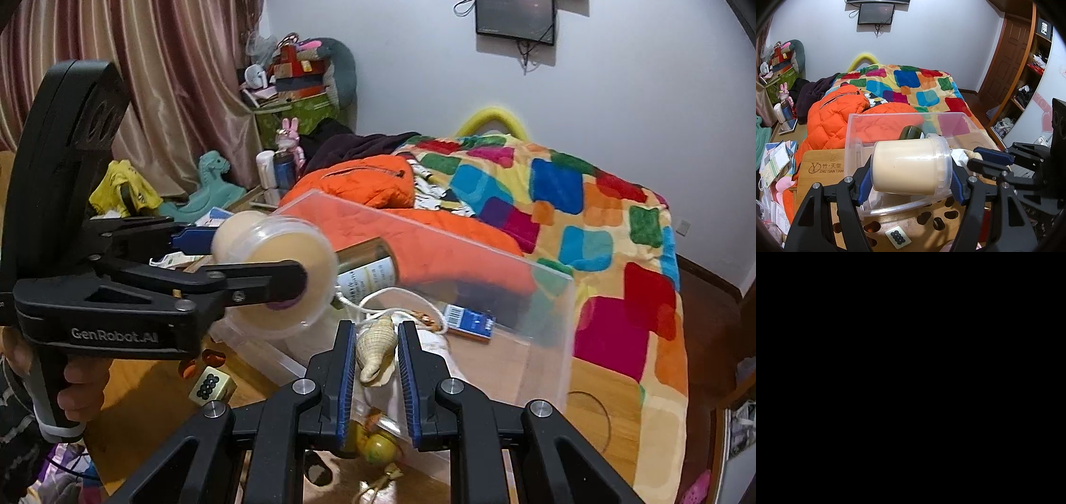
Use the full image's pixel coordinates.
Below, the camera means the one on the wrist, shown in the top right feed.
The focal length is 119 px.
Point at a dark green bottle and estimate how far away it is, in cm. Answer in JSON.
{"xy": [911, 133], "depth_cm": 18.5}
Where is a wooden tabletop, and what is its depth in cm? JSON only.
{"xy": [822, 170], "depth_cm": 16.7}
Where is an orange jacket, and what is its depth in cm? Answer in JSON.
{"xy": [833, 116], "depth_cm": 27.2}
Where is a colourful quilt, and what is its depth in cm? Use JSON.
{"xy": [915, 85], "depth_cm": 71.0}
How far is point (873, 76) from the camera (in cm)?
67.3
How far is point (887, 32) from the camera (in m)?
1.11
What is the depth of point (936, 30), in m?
1.21
